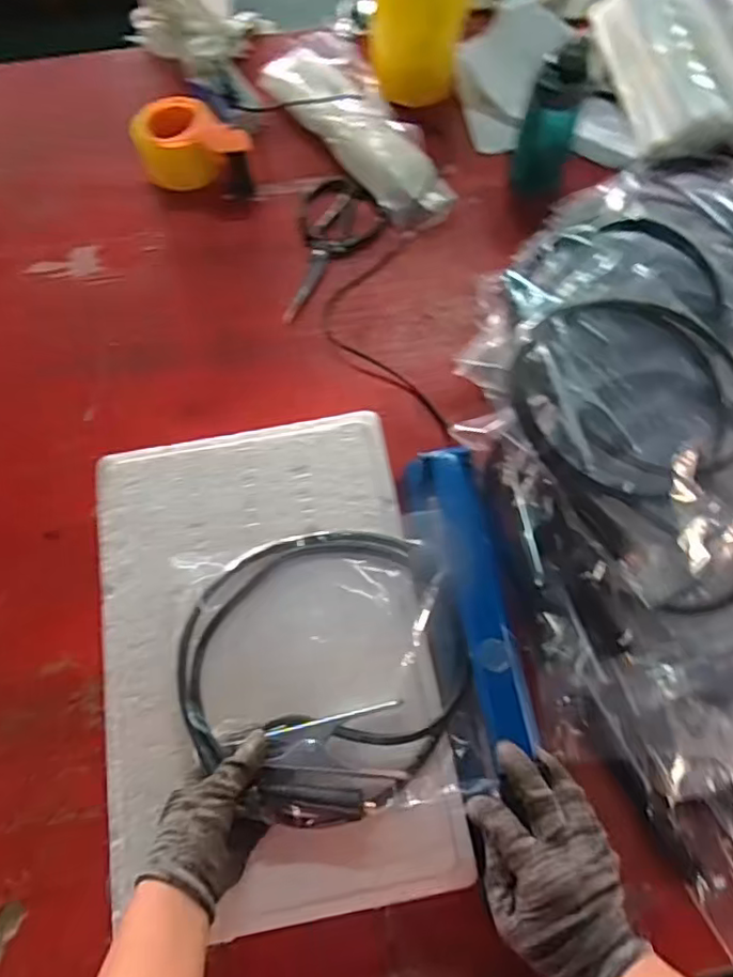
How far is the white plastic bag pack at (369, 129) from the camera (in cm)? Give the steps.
Endpoints: (289, 51), (448, 213)
Physical size ≈ 29.9 cm
Size in the image = √((448 − 289)² + (213 − 51)²) = 227 px
Focal length ≈ 640 px
Depth = focal length × physical size / size in the image = 640 × 29.9 / 227 = 84.3 cm
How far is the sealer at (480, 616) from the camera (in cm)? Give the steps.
Endpoints: (432, 452), (496, 787)
Physical size ≈ 29.8 cm
Size in the image = √((496 − 432)² + (787 − 452)²) = 341 px
Depth = focal length × physical size / size in the image = 640 × 29.8 / 341 = 55.9 cm
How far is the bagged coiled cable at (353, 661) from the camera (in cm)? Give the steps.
Endpoints: (181, 711), (466, 646)
Physical size ≈ 24.6 cm
Size in the image = √((466 − 181)² + (711 − 646)²) = 292 px
Depth = focal length × physical size / size in the image = 640 × 24.6 / 292 = 53.9 cm
